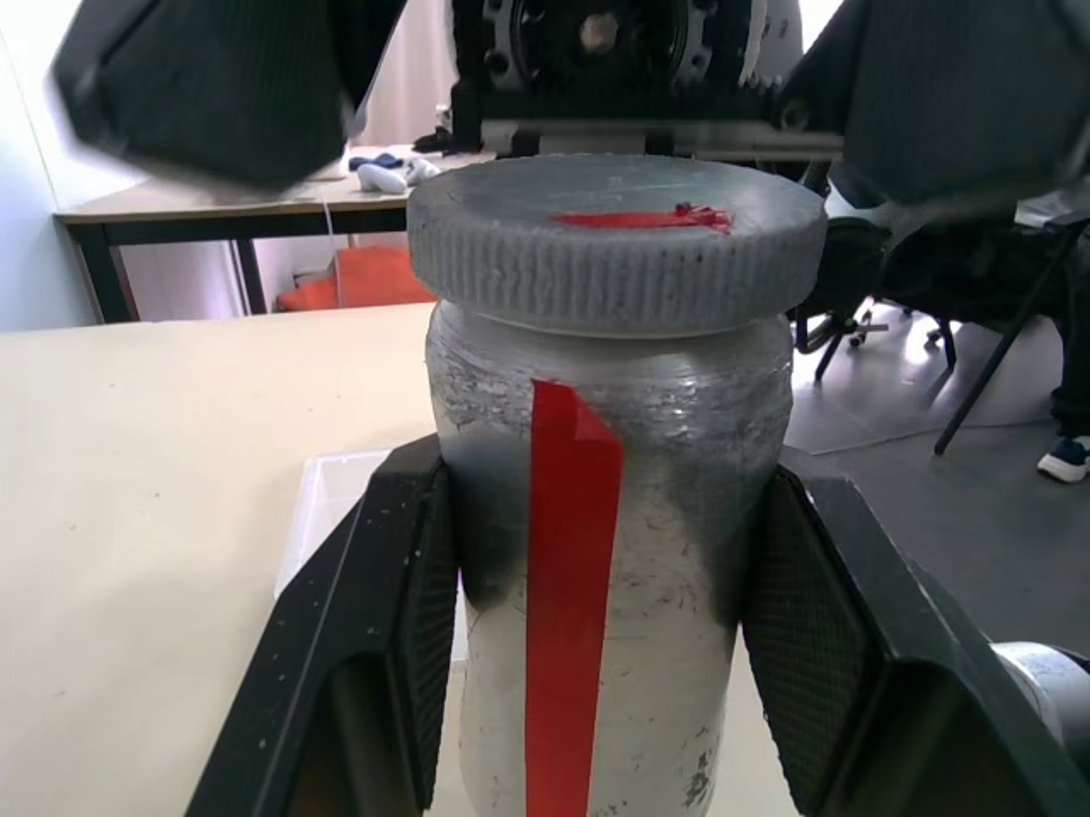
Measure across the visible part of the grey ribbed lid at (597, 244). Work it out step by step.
Physical size ≈ 4.3 cm
Edges: (408, 239), (819, 250)
Apparent size = √((819 − 408)² + (250 − 239)²) = 411 px
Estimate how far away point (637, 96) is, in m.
0.121
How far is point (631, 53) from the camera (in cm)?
12.0
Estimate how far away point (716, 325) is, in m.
0.064
